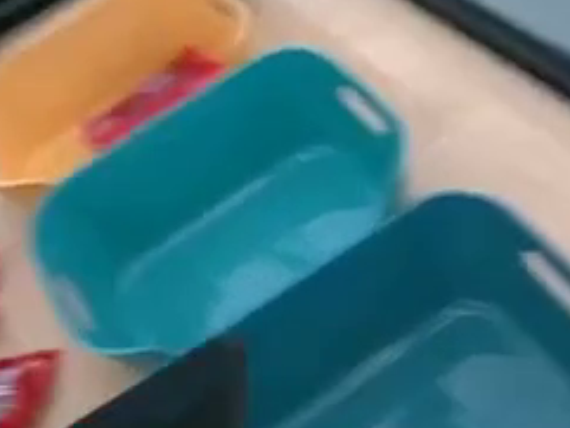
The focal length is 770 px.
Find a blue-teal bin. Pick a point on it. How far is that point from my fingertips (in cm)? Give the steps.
Where the fingertips would meet: at (435, 360), depth ≈ 10.9 cm
Blue-teal bin: at (249, 185), depth ≈ 51.4 cm
Forward = object depth - fingertip depth = 51.4 - 10.9 = 40.5 cm
Right of the fingertips ≈ -8.5 cm
Down from the fingertips ≈ -4.8 cm
Total distance = √(forward² + right² + down²) = √(40.5² + (-8.5)² + (-4.8)²) = 41.7 cm
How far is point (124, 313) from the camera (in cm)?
47.4
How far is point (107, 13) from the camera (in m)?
0.58
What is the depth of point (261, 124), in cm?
49.7
